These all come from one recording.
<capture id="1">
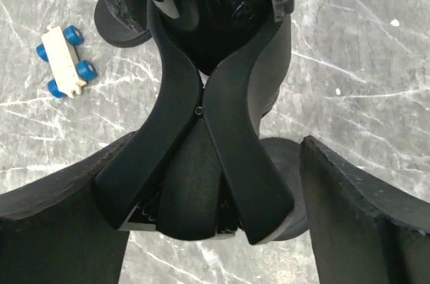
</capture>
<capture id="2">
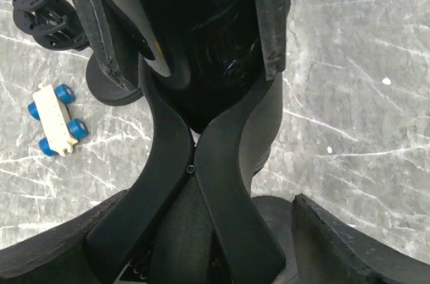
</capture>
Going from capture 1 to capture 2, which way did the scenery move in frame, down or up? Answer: down
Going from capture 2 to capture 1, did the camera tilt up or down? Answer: down
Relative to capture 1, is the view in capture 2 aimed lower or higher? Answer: higher
